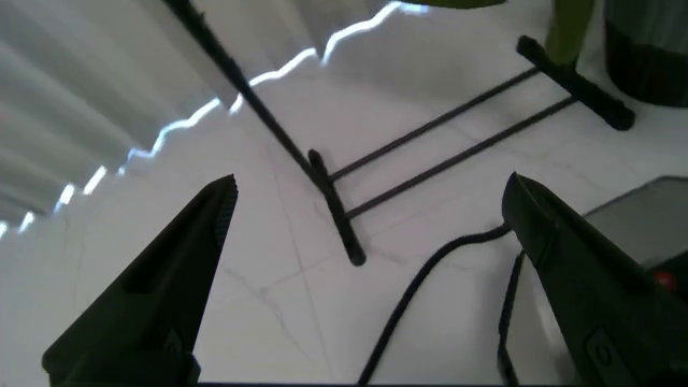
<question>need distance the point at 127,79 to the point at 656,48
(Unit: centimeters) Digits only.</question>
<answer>150.8</answer>
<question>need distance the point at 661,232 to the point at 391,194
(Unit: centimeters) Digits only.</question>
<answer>56.7</answer>
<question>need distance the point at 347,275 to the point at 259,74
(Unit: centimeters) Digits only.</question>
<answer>90.5</answer>
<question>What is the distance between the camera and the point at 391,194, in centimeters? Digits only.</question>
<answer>95.8</answer>
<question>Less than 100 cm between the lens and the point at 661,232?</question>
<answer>yes</answer>
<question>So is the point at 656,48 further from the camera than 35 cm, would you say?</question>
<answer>yes</answer>
